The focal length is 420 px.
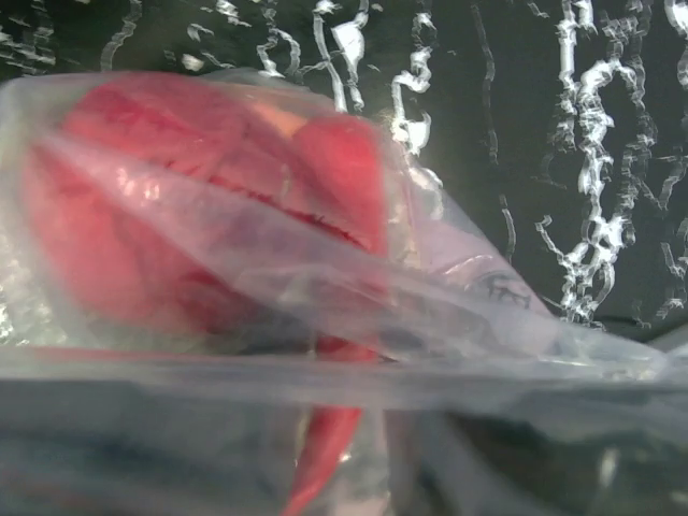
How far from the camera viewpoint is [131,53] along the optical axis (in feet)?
0.61

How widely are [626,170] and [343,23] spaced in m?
0.23

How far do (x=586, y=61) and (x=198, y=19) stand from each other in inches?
9.35

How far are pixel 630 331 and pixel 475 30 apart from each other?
280 millimetres

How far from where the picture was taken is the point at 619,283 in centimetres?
33.3

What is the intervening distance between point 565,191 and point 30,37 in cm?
31.2

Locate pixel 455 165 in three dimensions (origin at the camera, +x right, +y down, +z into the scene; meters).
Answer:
(0.067, -0.059, 0.256)

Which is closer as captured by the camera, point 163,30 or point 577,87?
point 163,30

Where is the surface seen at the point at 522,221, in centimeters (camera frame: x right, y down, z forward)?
(12.1, -2.7, 28.4)

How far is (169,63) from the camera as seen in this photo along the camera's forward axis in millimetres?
192

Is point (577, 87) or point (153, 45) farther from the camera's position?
point (577, 87)

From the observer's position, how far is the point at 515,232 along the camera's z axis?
28.4 centimetres

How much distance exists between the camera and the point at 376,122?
0.760ft

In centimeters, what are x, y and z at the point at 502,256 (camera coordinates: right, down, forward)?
(10.7, -0.4, 28.6)

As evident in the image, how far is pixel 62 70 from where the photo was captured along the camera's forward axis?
0.591 ft

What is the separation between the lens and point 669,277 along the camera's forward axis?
352mm

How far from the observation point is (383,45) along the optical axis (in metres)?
0.22

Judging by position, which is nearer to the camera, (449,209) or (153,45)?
(153,45)

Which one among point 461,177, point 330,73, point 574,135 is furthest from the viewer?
point 574,135

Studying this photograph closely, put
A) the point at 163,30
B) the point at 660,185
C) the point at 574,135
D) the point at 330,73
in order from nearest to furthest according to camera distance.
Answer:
the point at 163,30
the point at 330,73
the point at 574,135
the point at 660,185

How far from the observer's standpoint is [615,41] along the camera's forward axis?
27.2 cm

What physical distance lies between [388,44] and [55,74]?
15.9cm

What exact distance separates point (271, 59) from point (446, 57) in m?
0.10
